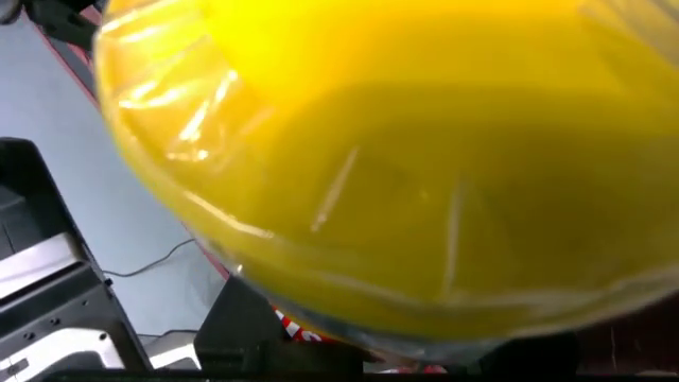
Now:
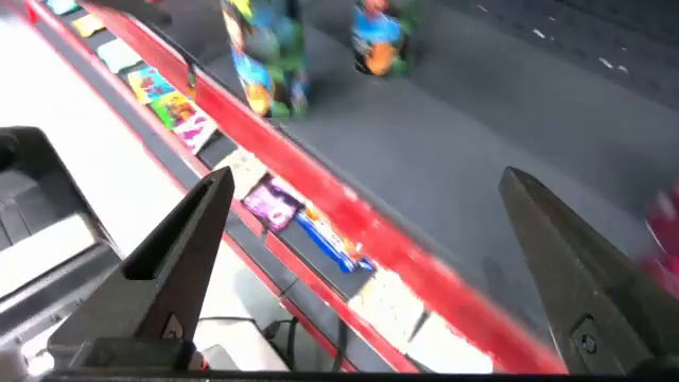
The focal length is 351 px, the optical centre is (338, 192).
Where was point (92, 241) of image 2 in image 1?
[73, 260]
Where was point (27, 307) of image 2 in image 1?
[2, 324]
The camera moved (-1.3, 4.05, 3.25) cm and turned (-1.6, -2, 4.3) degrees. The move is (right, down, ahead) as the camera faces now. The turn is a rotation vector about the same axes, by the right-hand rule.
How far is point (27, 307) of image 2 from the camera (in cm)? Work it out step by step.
In image 1: (2, 324)
Lens distortion: small
Without the rotation = (2, 324) rotated by (1.6, 2, -4.3) degrees = (38, 332)
Parallax in y = 332 - 307 = 25 px
Pixels from centre = 332 - 192 = 140 px
Depth = (focal length × move down - pixels from centre × move ahead) / parallax = (351 × 4.05 - 140 × 3.25) / 25 = (1421.55 - 455) / 25 = 966.55 / 25 = 38.7 cm
